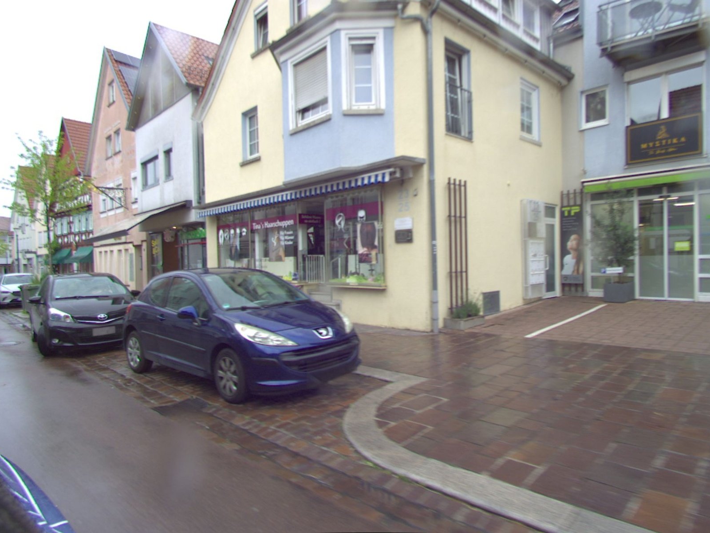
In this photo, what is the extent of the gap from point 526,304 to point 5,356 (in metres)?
11.1

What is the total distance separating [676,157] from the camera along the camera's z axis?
10.4 m

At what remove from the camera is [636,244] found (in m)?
10.6

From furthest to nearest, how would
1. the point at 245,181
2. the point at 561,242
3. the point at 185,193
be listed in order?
the point at 185,193 → the point at 245,181 → the point at 561,242

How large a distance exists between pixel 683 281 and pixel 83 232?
36953 mm

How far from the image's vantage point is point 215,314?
17.7 feet

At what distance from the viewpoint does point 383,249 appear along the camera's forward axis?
29.9 ft

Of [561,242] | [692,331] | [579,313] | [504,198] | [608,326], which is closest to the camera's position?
[692,331]

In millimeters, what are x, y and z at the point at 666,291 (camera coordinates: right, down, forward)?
(7889, 602, 10864)

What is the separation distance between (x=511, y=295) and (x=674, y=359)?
4.41 meters

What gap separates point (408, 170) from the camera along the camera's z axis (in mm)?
8664

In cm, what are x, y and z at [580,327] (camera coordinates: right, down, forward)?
(419, 110, 806)

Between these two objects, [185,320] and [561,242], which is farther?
[561,242]

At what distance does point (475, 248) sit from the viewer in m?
9.47

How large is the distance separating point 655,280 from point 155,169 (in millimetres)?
20347

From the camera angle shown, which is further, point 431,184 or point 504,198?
point 504,198

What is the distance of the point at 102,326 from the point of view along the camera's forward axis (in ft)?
27.3

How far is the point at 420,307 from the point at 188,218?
36.9 feet

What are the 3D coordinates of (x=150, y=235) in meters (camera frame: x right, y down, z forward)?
(-9.85, -1.47, 21.80)

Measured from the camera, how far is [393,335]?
888 centimetres

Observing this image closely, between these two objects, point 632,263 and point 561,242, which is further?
point 561,242

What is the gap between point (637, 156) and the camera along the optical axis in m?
11.0

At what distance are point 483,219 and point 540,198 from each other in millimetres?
2858
